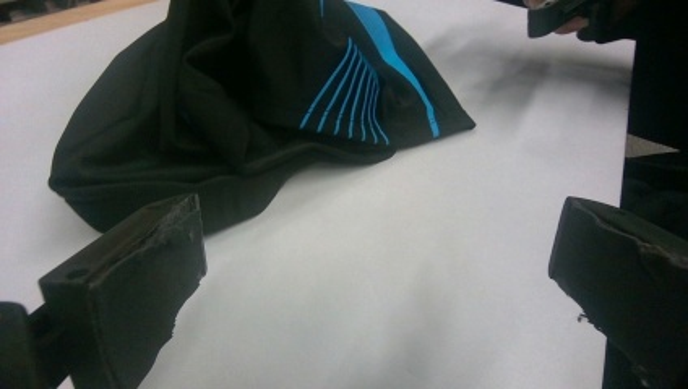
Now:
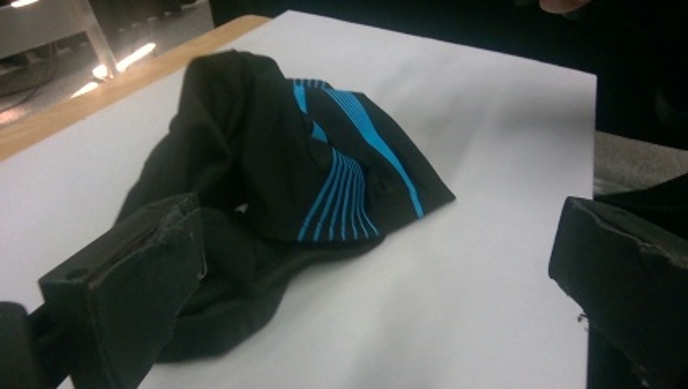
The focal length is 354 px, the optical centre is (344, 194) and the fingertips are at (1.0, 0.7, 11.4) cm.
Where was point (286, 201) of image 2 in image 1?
[291, 81]
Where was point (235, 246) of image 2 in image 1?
[228, 116]
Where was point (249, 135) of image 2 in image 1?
[257, 5]
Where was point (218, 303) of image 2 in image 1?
[203, 177]
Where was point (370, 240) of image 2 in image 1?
[379, 149]
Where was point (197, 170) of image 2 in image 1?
[196, 36]
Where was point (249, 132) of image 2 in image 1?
[257, 1]
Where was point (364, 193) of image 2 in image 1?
[377, 99]
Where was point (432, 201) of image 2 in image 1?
[449, 124]
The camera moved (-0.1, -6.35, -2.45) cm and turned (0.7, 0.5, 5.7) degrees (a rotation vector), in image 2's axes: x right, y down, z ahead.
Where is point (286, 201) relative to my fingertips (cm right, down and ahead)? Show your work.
Match in image 1: (291, 81)
Lens distortion: small
Corrected for the turn = (291, 81) rotated by (-0.7, -0.5, -5.7) degrees = (277, 92)
Disparity in y = 92 - 201 = -109 px
Pixels from centre = 92 - 194 = -102 px
Depth = (focal length * move down - pixels from centre * move ahead) / disparity = (354 * (-6.35) - (-102) * (-2.45)) / (-109) = (-2247.9 - 249.9) / (-109) = -2497.8 / (-109) = 22.9 cm
Right of the camera = (x - centre x) * depth / focal length = (286 - 344) * 22.9 / 354 = -3.8 cm
Down from the camera = (y - centre y) * depth / focal length = (201 - 194) * 22.9 / 354 = 0.5 cm
Offset = (right, down, depth) - fingertips = (-3.8, 0.5, 22.9) - (1.0, 0.7, 11.4) = (-4.8, -0.2, 11.5) cm
Between the fingers? no
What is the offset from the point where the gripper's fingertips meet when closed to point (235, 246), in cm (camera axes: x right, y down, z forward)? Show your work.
Match in image 1: (228, 116)
Lens distortion: small
Corrected for the turn = (228, 116) rotated by (-0.7, -0.5, -5.7) degrees = (218, 132)
Disparity in y = 132 - 246 = -114 px
Pixels from centre = 132 - 194 = -62 px
Depth = (focal length * move down - pixels from centre * move ahead) / disparity = (354 * (-6.35) - (-62) * (-2.45)) / (-114) = (-2247.9 - 151.9) / (-114) = -2399.8 / (-114) = 21.1 cm
Right of the camera = (x - centre x) * depth / focal length = (235 - 344) * 21.1 / 354 = -6.5 cm
Down from the camera = (y - centre y) * depth / focal length = (246 - 194) * 21.1 / 354 = 3.1 cm
Offset = (right, down, depth) - fingertips = (-6.5, 3.1, 21.1) - (1.0, 0.7, 11.4) = (-7.5, 2.4, 9.7) cm
Between the fingers? no
